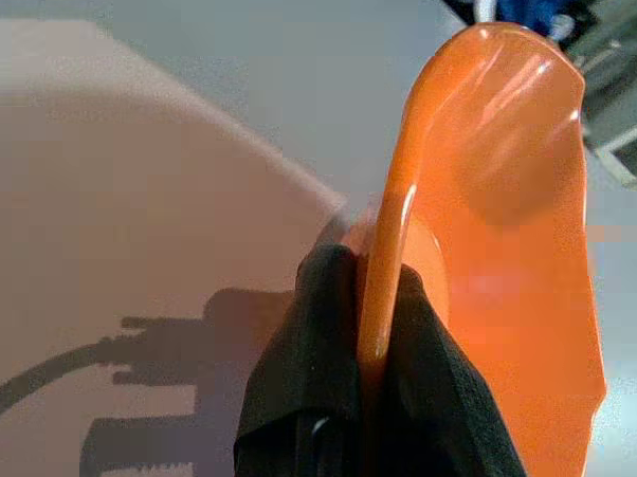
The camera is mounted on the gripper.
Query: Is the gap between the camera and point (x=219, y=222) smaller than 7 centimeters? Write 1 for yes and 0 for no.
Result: 0
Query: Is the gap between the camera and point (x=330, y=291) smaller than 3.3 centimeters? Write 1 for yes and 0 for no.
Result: 0
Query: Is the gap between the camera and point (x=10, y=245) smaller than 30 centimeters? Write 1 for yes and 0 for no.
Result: 1
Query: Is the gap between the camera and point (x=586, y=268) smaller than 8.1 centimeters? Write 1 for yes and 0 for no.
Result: 0
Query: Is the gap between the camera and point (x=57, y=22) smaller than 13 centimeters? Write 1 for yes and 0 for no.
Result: 0
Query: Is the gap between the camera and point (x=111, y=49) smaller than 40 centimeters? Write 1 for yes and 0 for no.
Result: 1
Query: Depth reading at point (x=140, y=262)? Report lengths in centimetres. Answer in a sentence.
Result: Its depth is about 13.7 centimeters.
